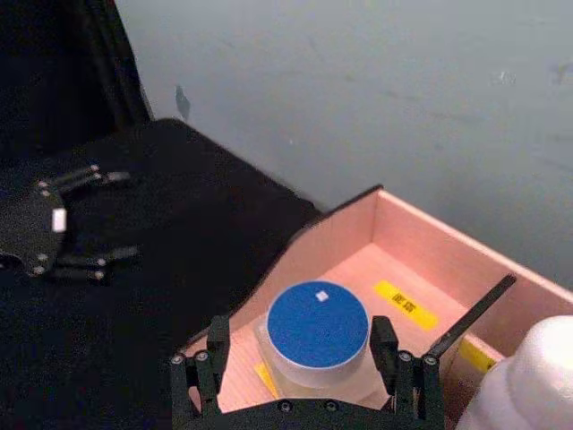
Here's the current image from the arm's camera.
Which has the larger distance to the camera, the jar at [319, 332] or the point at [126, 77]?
point at [126, 77]
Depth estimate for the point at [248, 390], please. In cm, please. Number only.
21.5
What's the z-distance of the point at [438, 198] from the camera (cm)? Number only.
33.0
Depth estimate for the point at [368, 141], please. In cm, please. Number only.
36.6
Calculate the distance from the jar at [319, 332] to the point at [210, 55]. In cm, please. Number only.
49.1
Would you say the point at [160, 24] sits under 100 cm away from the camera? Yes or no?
yes
